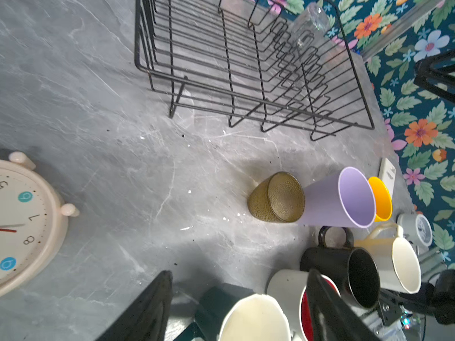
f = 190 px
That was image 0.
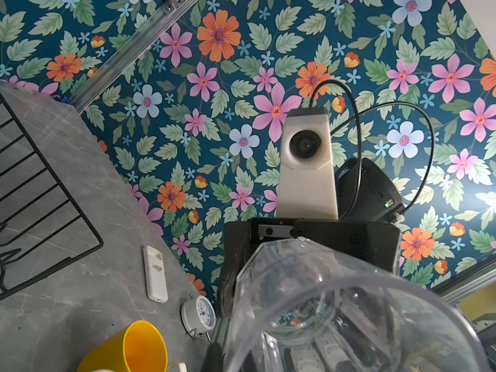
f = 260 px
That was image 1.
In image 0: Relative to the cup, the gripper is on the left.
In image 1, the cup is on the left.
